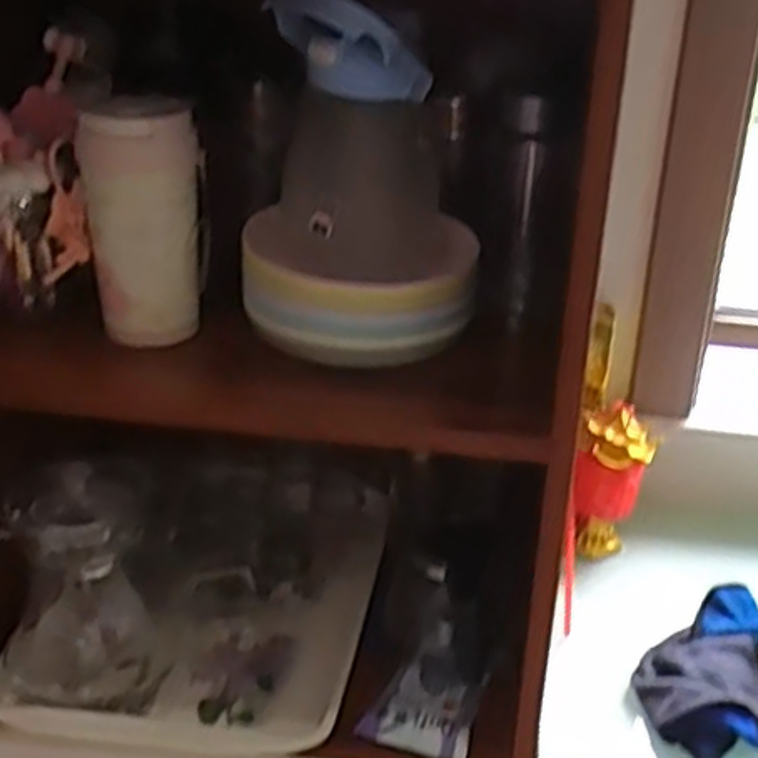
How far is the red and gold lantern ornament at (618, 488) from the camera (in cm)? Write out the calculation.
Edge pixels: (626, 402), (593, 560)
True size ≈ 17.0 cm
Apparent size = √((626 − 593)² + (560 − 402)²) = 161 px
Focal length ≈ 1000 px
Distance = focal length × true size ÷ apparent size = 1000 × 17.0 ÷ 161 = 105.6 cm
